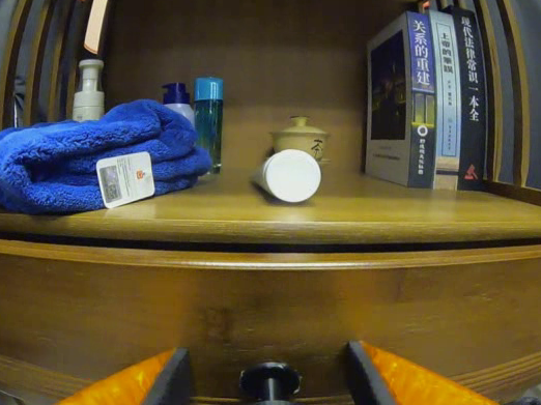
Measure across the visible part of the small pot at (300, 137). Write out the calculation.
Physical span ~ 7.0 cm
Edges: (277, 131), (327, 143)
Apparent span = sqrt((327 - 277)**2 + (143 - 131)**2) = 51 px
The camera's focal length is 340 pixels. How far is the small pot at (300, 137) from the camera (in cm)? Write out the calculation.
Distance from the camera = focal length * physical span / apparent span = 340 * 7.0 / 51 = 46.7 cm
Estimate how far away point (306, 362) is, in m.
0.152
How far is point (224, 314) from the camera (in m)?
0.146
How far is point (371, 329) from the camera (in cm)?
15.0
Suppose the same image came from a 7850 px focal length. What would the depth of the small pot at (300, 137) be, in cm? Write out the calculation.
Distance from the camera = focal length * physical span / apparent span = 7850 * 7.0 / 51 = 1077.5 cm
